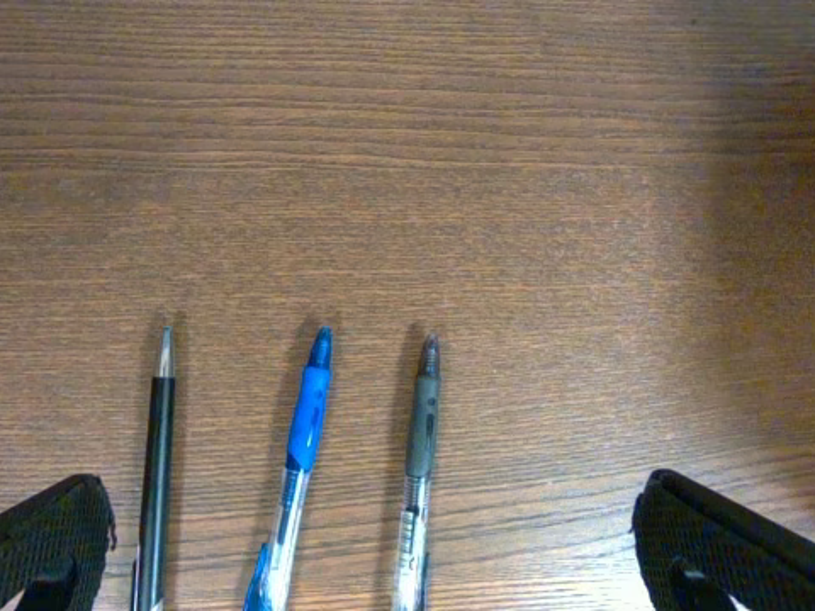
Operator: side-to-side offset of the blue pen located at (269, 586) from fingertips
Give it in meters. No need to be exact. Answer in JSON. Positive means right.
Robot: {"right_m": -0.04}
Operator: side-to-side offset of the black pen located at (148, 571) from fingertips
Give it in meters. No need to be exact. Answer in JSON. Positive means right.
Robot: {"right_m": -0.09}
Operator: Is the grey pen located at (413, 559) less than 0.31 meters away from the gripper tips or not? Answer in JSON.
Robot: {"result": true}
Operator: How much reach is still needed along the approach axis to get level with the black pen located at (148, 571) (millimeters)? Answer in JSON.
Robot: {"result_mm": 75}
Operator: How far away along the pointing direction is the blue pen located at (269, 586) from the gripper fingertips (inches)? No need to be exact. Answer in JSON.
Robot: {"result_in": 3}
